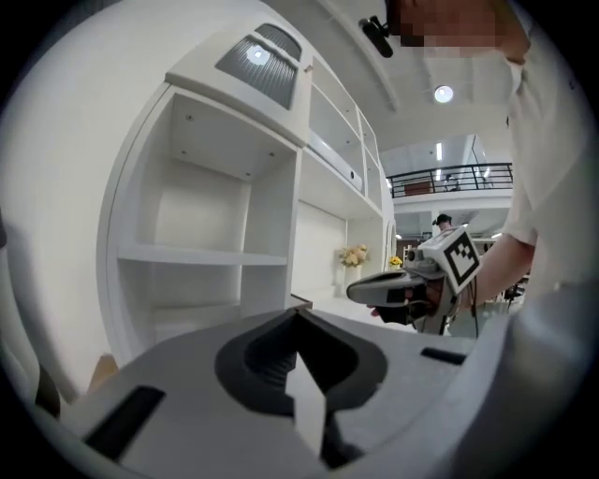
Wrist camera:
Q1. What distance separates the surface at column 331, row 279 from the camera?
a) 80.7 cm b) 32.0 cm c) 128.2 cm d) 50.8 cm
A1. a

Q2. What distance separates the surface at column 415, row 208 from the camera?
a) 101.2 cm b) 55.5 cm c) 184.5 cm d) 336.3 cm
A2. d

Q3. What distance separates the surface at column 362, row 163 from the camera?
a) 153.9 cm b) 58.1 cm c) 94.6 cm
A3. b

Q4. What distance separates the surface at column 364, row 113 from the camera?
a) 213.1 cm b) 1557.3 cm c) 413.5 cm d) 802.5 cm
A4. c

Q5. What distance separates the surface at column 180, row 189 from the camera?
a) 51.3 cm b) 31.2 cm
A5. b

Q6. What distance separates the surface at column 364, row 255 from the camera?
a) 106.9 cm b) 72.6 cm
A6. b

